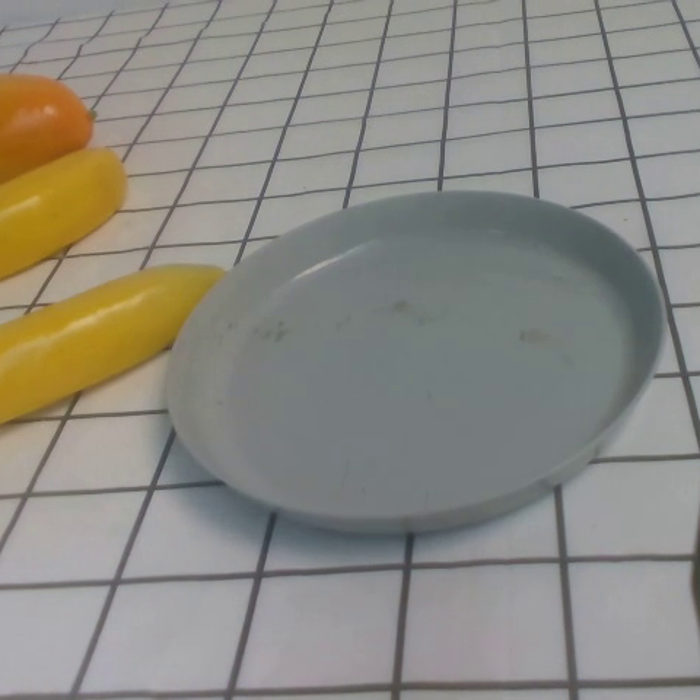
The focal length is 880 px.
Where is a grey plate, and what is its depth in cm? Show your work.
Location: (423, 358)
Endpoints: (168, 401), (664, 325)
Size in the image = √((664 − 168)² + (401 − 325)²) = 502 px
Physical size ≈ 18.9 cm
Depth = focal length × physical size / size in the image = 880 × 18.9 / 502 = 33.1 cm
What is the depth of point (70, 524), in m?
0.321
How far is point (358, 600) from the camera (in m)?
0.276
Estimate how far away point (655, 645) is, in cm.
24.9
